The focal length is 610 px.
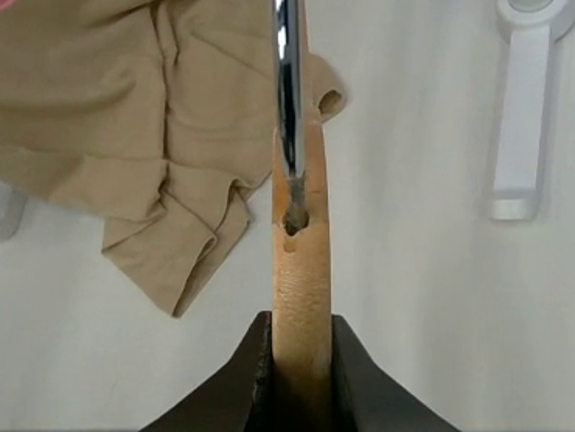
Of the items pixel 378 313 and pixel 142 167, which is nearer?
pixel 378 313

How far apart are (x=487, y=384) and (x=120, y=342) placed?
30.5 centimetres

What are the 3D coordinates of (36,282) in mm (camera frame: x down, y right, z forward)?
(64, -242, 592)

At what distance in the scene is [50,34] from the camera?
55.1cm

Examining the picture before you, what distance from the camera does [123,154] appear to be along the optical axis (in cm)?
57.5

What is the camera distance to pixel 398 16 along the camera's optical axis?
54.9cm

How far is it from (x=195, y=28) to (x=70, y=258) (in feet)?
0.853

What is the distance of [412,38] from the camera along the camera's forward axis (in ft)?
1.748

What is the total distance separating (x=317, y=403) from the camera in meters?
0.110

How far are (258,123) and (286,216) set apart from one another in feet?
1.454

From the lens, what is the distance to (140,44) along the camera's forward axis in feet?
2.005

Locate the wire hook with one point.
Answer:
(282,28)

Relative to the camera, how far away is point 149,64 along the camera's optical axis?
603 mm

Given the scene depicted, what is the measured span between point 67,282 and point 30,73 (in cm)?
19.0

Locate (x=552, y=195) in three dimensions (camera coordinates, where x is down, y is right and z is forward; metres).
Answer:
(-0.015, 0.187, 0.423)

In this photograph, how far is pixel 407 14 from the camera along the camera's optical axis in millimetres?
546

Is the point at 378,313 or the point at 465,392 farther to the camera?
the point at 378,313

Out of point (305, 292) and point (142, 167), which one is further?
point (142, 167)
